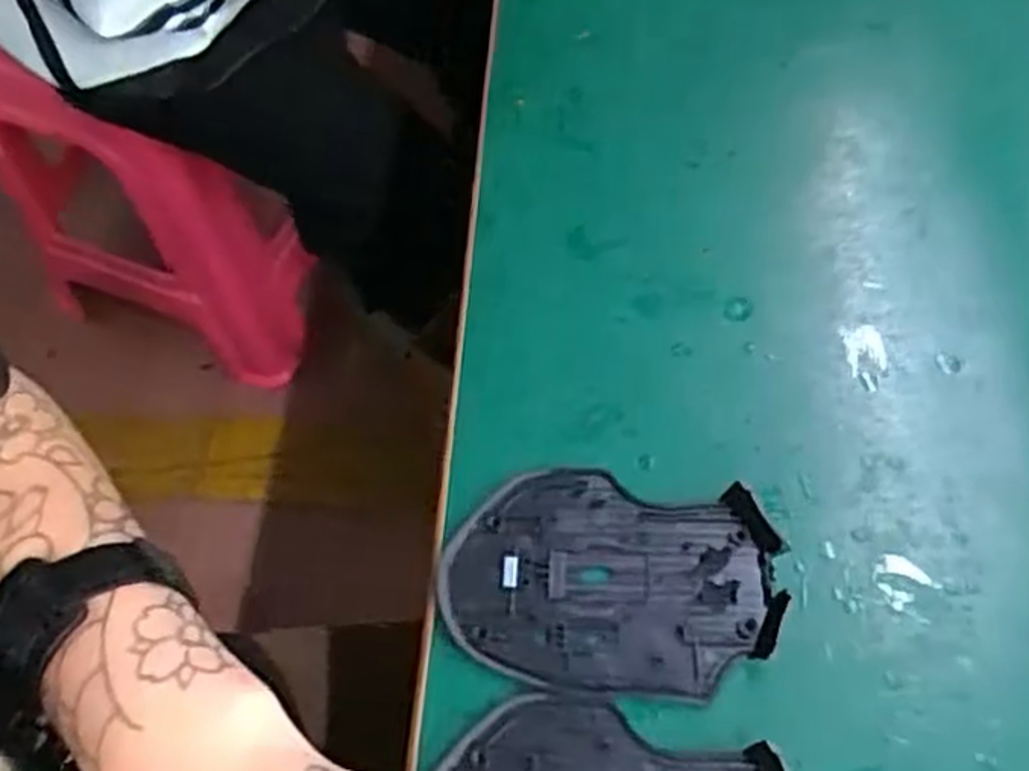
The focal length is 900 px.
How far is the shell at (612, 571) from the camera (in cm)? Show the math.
Edge pixels: (439, 567), (789, 601)
Actual size: about 12.3 cm
Size in pixels = sqrt((789 - 439)^2 + (601 - 567)^2) = 352 px
Distance = focal length * actual size / size in pixels = 900 * 12.3 / 352 = 31.4 cm
